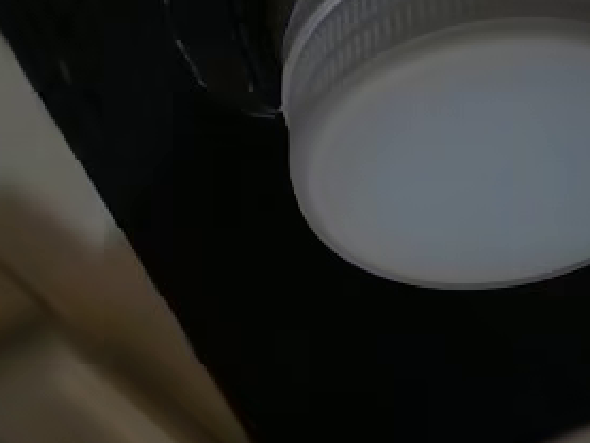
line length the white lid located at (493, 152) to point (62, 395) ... 66.3 cm
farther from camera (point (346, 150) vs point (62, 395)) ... point (62, 395)
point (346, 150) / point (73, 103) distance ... 68.8 cm
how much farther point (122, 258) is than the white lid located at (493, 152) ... 67.8 cm
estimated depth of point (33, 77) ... 72.9 cm
